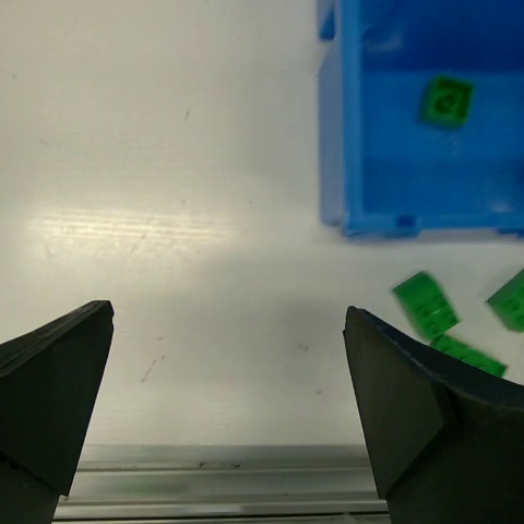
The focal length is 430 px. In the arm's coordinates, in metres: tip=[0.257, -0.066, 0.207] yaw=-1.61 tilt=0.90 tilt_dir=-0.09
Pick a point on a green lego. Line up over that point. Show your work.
Green lego: pixel (421, 297)
Going straight down, the gripper lands at: (219, 290)
Offset right in the picture ≈ 0.162 m
Offset up in the picture ≈ -0.004 m
Picture right, in the arm's axes = (cos(yaw), sin(yaw)) = (cos(-1.61), sin(-1.61)) = (-0.039, -0.999)
Picture up, in the arm's axes = (-sin(yaw), cos(yaw)) = (0.999, -0.039)
Move = offset right × picture right + offset up × picture up = 0.162 × (-0.039, -0.999) + (-0.004) × (0.999, -0.039) = (-0.010, -0.162) m
Target = tip + move = (0.257, -0.066) + (-0.010, -0.162) = (0.247, -0.228) m
Distance to move = √((-0.010)² + (-0.162)²) = 0.162 m
Already lined up (within 0.02 m)? 0.162 ≥ 0.02, so no
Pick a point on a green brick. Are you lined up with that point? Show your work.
Green brick: pixel (523, 299)
Going straight down, the gripper lands at: (219, 290)
Offset right in the picture ≈ 0.247 m
Offset up in the picture ≈ -0.005 m
Picture right, in the arm's axes = (cos(yaw), sin(yaw)) = (cos(-1.61), sin(-1.61)) = (-0.039, -0.999)
Picture up, in the arm's axes = (-sin(yaw), cos(yaw)) = (0.999, -0.039)
Move = offset right × picture right + offset up × picture up = 0.247 × (-0.039, -0.999) + (-0.005) × (0.999, -0.039) = (-0.015, -0.247) m
Target = tip + move = (0.257, -0.066) + (-0.015, -0.247) = (0.242, -0.313) m
Distance to move = √((-0.015)² + (-0.247)²) = 0.247 m
Lined up (within 0.02 m)? 0.247 ≥ 0.02, so no
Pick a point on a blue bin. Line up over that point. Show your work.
Blue bin: pixel (511, 171)
Going straight down, the gripper lands at: (219, 290)
Offset right in the picture ≈ 0.244 m
Offset up in the picture ≈ 0.103 m
Picture right, in the arm's axes = (cos(yaw), sin(yaw)) = (cos(-1.61), sin(-1.61)) = (-0.039, -0.999)
Picture up, in the arm's axes = (-sin(yaw), cos(yaw)) = (0.999, -0.039)
Move = offset right × picture right + offset up × picture up = 0.244 × (-0.039, -0.999) + 0.103 × (0.999, -0.039) = (0.093, -0.248) m
Target = tip + move = (0.257, -0.066) + (0.093, -0.248) = (0.350, -0.314) m
Distance to move = √(0.093² + (-0.248)²) = 0.265 m
Already lined up (within 0.02 m)? 0.265 ≥ 0.02, so no
